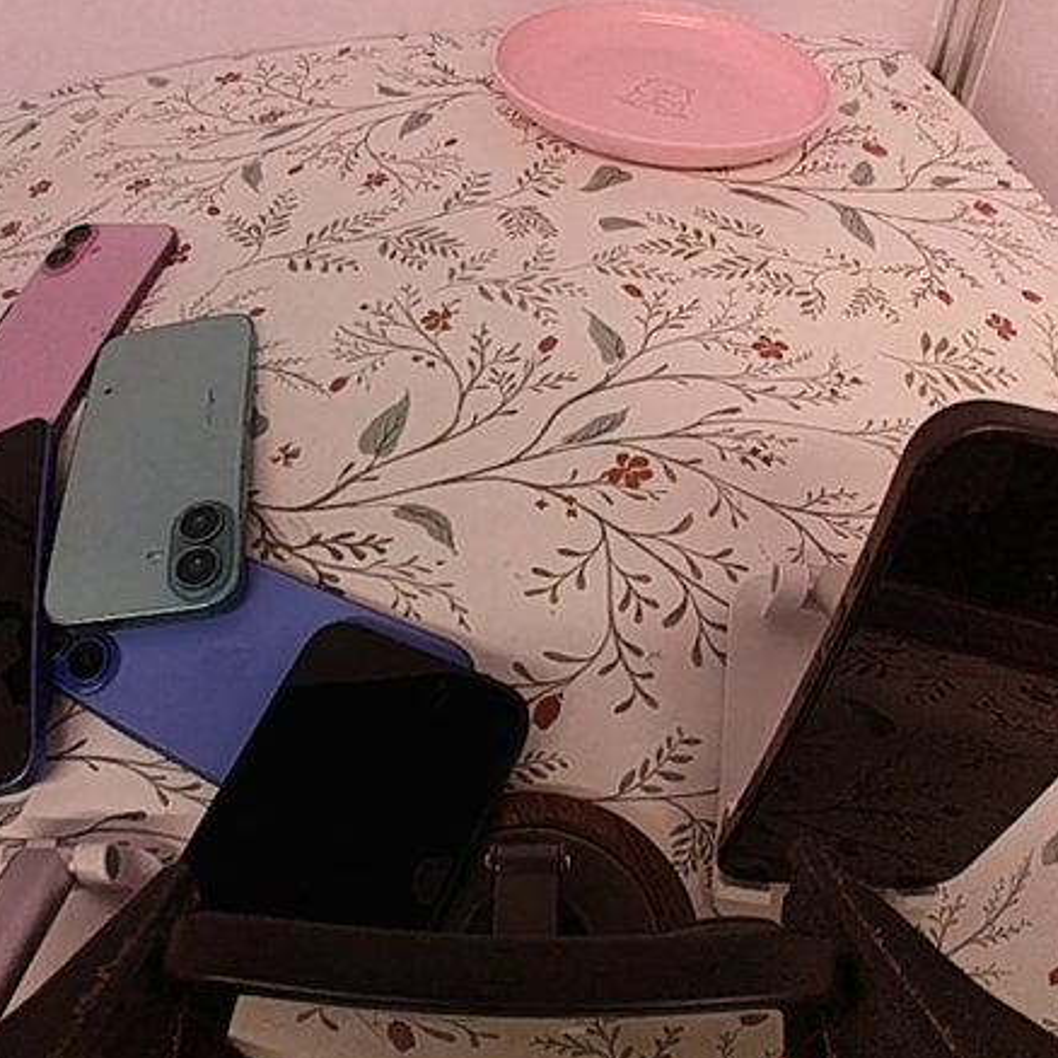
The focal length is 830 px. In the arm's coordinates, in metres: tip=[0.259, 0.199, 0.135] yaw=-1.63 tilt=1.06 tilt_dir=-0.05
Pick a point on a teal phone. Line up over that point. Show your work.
Teal phone: pixel (153, 513)
Spot straight below the gripper: (517, 962)
Error right in the picture ~ -0.118 m
Error up in the picture ~ 0.138 m
Picture right, in the arm's axes = (cos(yaw), sin(yaw)) = (cos(-1.63), sin(-1.63)) = (-0.059, -0.998)
Picture up, in the arm's axes = (-sin(yaw), cos(yaw)) = (0.998, -0.059)
Move = error right * picture right + error up * picture up = -0.118 * (-0.059, -0.998) + 0.138 * (0.998, -0.059) = (0.145, 0.110) m
New position = tip + move = (0.259, 0.199) + (0.145, 0.110) = (0.404, 0.309) m
Length of the move = sqrt(0.145**2 + 0.110**2) = 0.182 m
Already lined up (within 0.02 m)? 0.182 >= 0.02, so no
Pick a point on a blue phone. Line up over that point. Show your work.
Blue phone: pixel (184, 687)
Spot straight below the gripper: (517, 962)
Error right in the picture ~ -0.100 m
Error up in the picture ~ 0.079 m
Picture right, in the arm's axes = (cos(yaw), sin(yaw)) = (cos(-1.63), sin(-1.63)) = (-0.059, -0.998)
Picture up, in the arm's axes = (-sin(yaw), cos(yaw)) = (0.998, -0.059)
Move = error right * picture right + error up * picture up = -0.100 * (-0.059, -0.998) + 0.079 * (0.998, -0.059) = (0.085, 0.095) m
New position = tip + move = (0.259, 0.199) + (0.085, 0.095) = (0.344, 0.294) m
Length of the move = sqrt(0.085**2 + 0.095**2) = 0.127 m
Already lined up (within 0.02 m)? 0.127 >= 0.02, so no
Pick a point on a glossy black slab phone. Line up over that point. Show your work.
Glossy black slab phone: pixel (356, 803)
Spot straight below the gripper: (517, 962)
Error right in the picture ~ -0.042 m
Error up in the picture ~ 0.043 m
Picture right, in the arm's axes = (cos(yaw), sin(yaw)) = (cos(-1.63), sin(-1.63)) = (-0.059, -0.998)
Picture up, in the arm's axes = (-sin(yaw), cos(yaw)) = (0.998, -0.059)
Move = error right * picture right + error up * picture up = -0.042 * (-0.059, -0.998) + 0.043 * (0.998, -0.059) = (0.045, 0.039) m
New position = tip + move = (0.259, 0.199) + (0.045, 0.039) = (0.304, 0.238) m
Length of the move = sqrt(0.045**2 + 0.039**2) = 0.060 m
Already lined up (within 0.02 m)? 0.060 >= 0.02, so no
